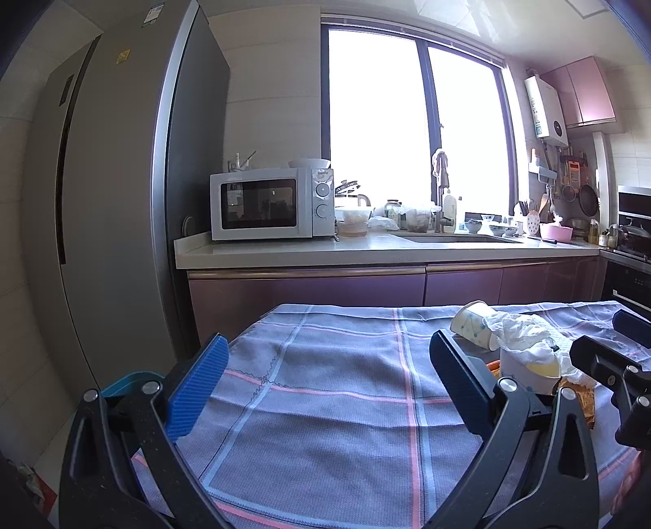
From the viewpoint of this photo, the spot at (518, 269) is 30 in away.
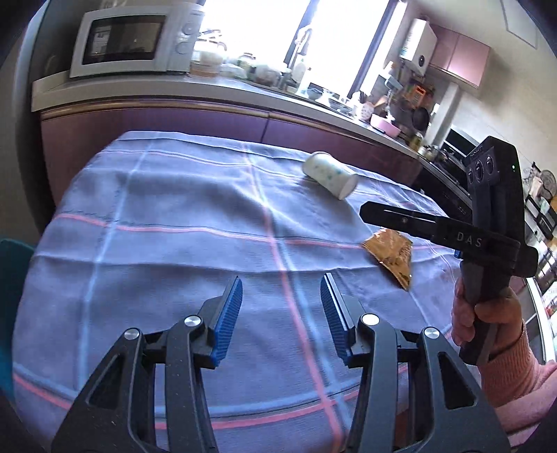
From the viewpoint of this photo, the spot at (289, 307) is 7 in away.
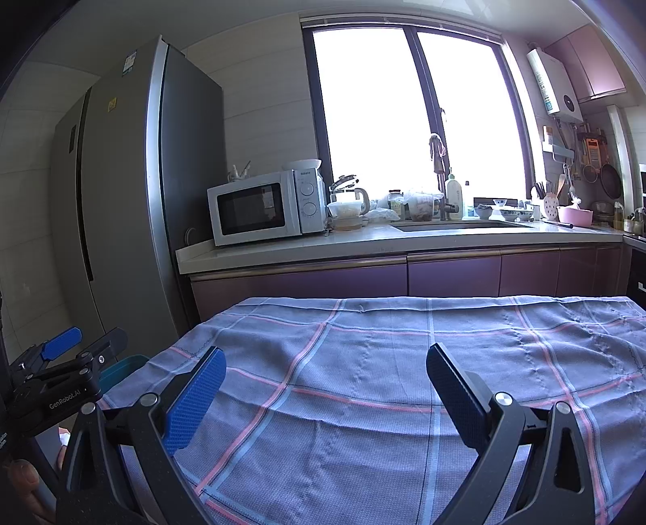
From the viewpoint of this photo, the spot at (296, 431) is 8 in away.
